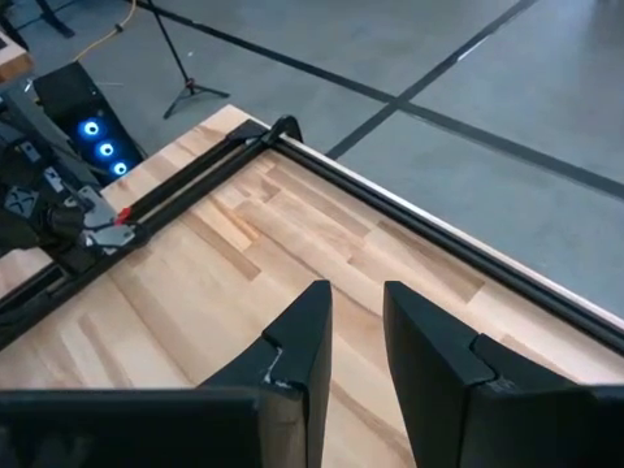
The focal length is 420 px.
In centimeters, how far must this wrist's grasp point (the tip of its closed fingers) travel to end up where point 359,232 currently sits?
52.1

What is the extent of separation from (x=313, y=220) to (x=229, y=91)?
7.307ft

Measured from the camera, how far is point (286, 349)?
0.227 ft

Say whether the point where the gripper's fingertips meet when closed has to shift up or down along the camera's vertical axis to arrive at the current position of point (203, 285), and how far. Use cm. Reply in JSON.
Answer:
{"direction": "down", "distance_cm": 5.7}

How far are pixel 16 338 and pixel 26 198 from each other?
21.9 centimetres

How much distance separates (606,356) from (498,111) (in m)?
1.854

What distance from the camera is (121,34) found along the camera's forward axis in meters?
3.545

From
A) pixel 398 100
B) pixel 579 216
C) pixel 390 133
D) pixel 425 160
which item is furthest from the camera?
pixel 398 100

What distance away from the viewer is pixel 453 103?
7.039 feet

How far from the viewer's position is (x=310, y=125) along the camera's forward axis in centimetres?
226.7

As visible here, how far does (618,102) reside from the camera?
1922 millimetres

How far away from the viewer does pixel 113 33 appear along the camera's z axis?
3570 mm

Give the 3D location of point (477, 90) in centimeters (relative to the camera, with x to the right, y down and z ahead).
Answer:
(86.8, -75.2, 217.2)

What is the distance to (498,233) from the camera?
161.7 centimetres

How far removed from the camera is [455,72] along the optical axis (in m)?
2.306

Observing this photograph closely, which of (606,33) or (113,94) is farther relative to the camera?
(113,94)

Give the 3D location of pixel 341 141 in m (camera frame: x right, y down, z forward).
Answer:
(0.149, -0.471, 2.138)

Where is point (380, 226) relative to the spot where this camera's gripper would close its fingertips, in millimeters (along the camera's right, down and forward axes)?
(87, -28, 515)

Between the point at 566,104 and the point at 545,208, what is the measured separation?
69.0 centimetres

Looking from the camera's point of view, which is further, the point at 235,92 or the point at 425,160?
the point at 235,92

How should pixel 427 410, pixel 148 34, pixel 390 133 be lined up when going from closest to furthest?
pixel 427 410 → pixel 390 133 → pixel 148 34

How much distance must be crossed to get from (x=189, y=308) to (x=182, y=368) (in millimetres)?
87

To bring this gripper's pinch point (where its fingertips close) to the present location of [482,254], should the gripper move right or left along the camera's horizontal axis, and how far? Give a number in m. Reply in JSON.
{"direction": "right", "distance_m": 0.211}

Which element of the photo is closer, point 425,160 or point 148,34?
point 425,160

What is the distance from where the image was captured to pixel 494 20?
255.9 cm

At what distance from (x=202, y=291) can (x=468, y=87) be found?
2057mm

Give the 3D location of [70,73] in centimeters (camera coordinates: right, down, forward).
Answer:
(-111.2, -74.2, 196.7)
